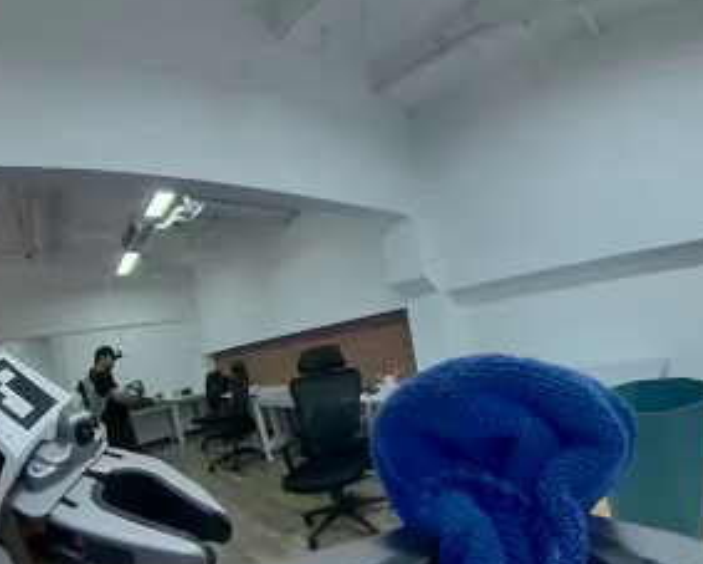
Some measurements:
<question>From this vantage point, how far off is point (416, 237) (cm)? Round it.</question>
<answer>312</answer>
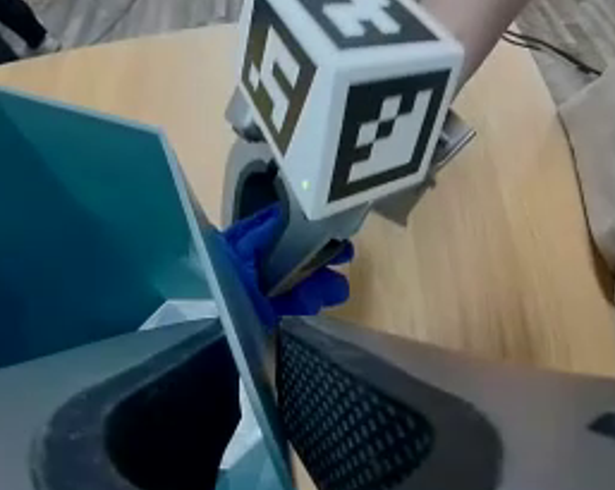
<question>From this vantage point, how far off is point (350, 266) (cm)? Round it.</question>
<answer>38</answer>
